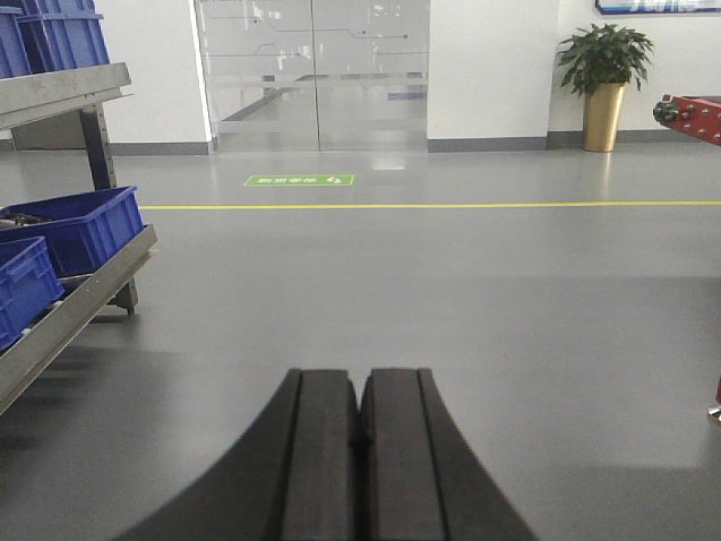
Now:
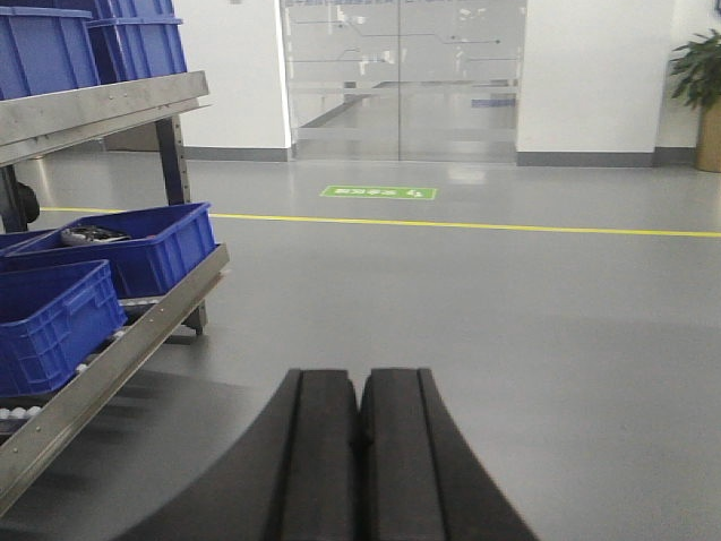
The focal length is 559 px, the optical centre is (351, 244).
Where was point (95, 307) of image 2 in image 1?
[35, 278]
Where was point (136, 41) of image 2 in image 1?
[61, 35]
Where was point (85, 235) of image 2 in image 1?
[14, 221]
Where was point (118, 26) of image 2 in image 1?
[44, 21]
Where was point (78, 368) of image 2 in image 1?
[23, 331]
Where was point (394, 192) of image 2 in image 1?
[315, 180]
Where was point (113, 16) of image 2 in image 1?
[40, 12]
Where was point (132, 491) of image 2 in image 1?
[78, 446]
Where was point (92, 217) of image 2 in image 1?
[19, 205]
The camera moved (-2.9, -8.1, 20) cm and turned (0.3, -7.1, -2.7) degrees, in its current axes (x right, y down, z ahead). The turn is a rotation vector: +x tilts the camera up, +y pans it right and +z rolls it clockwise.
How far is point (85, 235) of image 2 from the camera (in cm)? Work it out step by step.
In image 1: (14, 221)
Lens distortion: small
Without the rotation = (14, 221) rotated by (-0.3, 7.1, 2.7) degrees = (104, 212)
Parallax in y = 212 - 235 = -23 px
Pixels from centre = 212 - 244 = -32 px
Depth = (focal length * move down - pixels from centre * move ahead) / parallax = (559 * (-8.1) - (-32) * 20) / (-23) = (-4527.9 - (-640)) / (-23) = -3887.9 / (-23) = 169.0 cm
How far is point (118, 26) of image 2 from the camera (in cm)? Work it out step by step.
In image 1: (44, 21)
Lens distortion: small
Without the rotation = (44, 21) rotated by (-0.3, 7.1, 2.7) degrees = (139, 25)
Parallax in x = 139 - 118 = 21 px
Pixels from centre = 139 - 351 = -212 px
Depth = (focal length * move right - pixels from centre * move ahead) / parallax = (559 * (-2.9) - (-212) * 20) / 21 = (-1621.1 - (-4240)) / 21 = 2618.9 / 21 = 124.7 cm
